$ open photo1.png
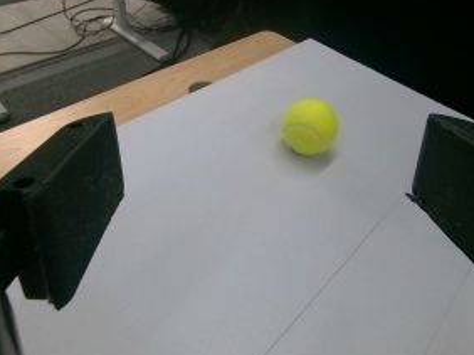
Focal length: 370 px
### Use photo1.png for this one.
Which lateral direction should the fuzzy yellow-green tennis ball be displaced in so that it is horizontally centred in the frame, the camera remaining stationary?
left

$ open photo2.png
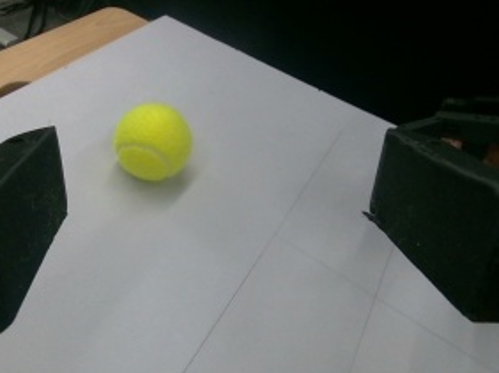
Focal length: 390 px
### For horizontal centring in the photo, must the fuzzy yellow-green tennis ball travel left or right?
right

